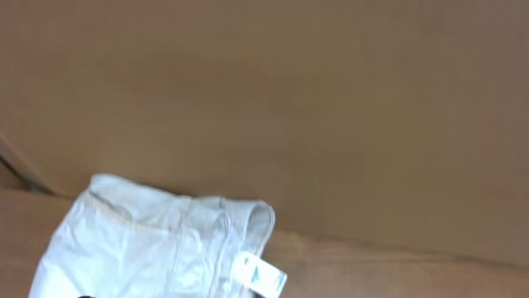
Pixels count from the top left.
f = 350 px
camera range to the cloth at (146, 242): 43.8 centimeters
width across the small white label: 3.7 centimeters
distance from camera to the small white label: 44.3 centimeters
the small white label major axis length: 6.9 centimeters
